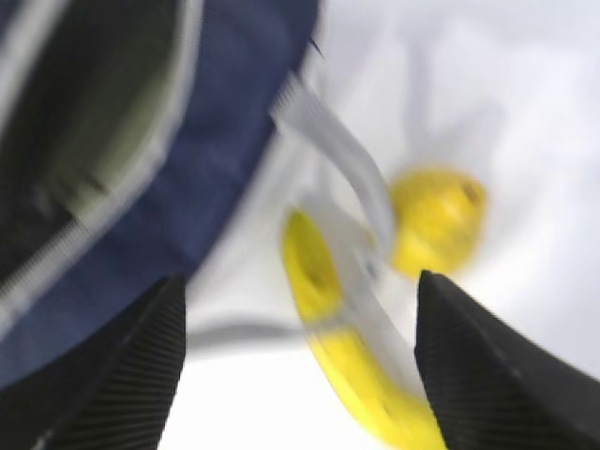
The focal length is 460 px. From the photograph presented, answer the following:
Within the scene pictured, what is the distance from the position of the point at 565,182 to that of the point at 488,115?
0.061 m

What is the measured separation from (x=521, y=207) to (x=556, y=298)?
55 mm

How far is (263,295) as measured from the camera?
33.6 cm

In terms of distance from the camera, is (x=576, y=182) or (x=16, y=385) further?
(x=576, y=182)

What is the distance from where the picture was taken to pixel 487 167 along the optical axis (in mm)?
290

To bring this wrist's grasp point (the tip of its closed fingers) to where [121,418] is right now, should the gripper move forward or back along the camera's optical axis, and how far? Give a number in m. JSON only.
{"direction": "back", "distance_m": 0.039}

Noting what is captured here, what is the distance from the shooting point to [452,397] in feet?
0.318

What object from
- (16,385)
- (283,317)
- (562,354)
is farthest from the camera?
(283,317)

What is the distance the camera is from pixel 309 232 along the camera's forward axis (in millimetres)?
320

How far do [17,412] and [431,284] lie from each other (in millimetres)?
84

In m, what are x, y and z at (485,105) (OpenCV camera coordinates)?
(0.117, -0.066, 0.296)

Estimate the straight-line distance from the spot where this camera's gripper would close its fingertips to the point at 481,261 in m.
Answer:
0.196

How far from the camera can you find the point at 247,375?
0.331 meters

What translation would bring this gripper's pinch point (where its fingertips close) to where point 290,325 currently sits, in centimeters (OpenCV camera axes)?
(-0.7, 5.8, 20.4)

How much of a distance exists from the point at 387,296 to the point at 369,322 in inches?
0.80

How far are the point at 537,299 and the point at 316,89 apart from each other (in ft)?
0.671

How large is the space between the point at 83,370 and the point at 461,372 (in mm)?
69

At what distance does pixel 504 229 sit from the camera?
0.280 meters

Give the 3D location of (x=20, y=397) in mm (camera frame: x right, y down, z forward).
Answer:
(-41, 28, 68)

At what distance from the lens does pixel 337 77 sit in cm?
34.1

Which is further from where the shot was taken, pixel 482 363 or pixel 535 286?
pixel 535 286

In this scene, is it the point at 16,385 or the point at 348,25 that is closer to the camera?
the point at 16,385

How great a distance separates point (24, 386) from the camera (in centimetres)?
7.1

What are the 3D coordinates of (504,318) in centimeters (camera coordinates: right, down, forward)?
(12.0, 6.5, 27.3)

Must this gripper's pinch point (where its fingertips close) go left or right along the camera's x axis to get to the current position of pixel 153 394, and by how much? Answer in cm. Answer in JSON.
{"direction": "left", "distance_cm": 3.0}

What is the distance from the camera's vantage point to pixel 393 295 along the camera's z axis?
0.980ft

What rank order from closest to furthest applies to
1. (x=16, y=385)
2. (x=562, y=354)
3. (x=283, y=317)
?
(x=16, y=385) → (x=562, y=354) → (x=283, y=317)
